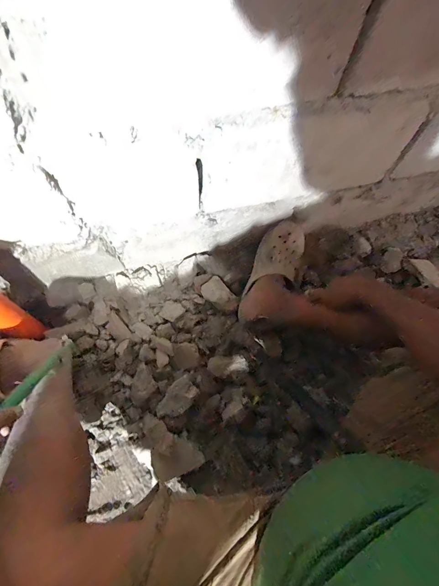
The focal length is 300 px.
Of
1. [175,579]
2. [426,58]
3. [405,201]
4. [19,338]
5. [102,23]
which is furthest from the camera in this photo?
[405,201]

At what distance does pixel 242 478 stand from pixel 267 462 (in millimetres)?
60

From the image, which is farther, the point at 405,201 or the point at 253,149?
the point at 405,201

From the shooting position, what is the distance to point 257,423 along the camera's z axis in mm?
650

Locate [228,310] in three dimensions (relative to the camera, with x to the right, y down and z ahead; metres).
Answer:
(0.022, 0.041, 0.714)

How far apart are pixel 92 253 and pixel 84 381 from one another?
278 mm

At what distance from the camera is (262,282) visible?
712 mm

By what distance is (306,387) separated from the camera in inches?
26.54

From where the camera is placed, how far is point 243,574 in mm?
363

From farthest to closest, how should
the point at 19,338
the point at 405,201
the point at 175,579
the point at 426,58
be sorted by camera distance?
the point at 405,201
the point at 19,338
the point at 426,58
the point at 175,579

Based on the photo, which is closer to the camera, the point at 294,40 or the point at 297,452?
the point at 294,40

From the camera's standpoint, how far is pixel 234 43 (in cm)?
35.0

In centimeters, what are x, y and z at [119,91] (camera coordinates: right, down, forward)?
(-12.3, -24.8, 37.4)

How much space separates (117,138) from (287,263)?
1.483 ft

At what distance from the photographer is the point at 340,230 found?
2.584ft

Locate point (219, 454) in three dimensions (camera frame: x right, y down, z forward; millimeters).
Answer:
(0, 327, 615)

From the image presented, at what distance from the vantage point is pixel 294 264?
2.500 ft

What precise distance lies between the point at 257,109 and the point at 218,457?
0.624 metres

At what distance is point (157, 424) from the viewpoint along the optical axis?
0.618 metres

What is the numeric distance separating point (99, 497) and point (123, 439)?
10.5 cm

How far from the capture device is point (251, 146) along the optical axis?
0.492 metres

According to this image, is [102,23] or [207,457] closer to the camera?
[102,23]

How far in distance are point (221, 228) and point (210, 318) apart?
211 millimetres
